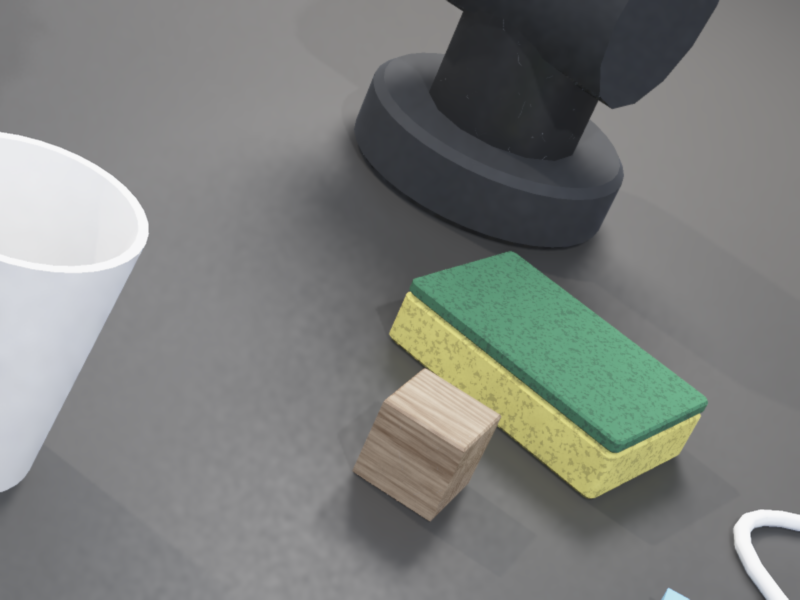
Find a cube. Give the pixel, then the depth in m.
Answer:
(426, 443), 0.599 m

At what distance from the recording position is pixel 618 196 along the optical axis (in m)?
0.911

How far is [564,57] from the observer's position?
77.7 cm

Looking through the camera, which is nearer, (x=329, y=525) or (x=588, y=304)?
(x=329, y=525)

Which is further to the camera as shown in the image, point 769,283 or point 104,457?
point 769,283

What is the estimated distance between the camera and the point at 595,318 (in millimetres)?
719

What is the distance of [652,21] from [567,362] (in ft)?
0.603

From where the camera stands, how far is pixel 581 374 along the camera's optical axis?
2.215ft

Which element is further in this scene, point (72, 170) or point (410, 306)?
point (410, 306)

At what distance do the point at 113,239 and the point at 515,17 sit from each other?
1.010 ft

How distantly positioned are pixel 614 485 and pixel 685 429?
46 mm

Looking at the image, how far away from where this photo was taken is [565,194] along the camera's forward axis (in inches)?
31.70

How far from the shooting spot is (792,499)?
71.5 centimetres

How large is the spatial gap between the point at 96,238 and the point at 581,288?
0.322 meters

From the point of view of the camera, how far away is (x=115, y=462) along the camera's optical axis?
0.573 m

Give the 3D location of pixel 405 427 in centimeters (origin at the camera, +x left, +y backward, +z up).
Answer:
(-0.2, -60.1, -4.4)

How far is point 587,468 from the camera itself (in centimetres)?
65.3

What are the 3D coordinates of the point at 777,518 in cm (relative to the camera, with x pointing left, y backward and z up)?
(-15.0, -68.8, -8.7)
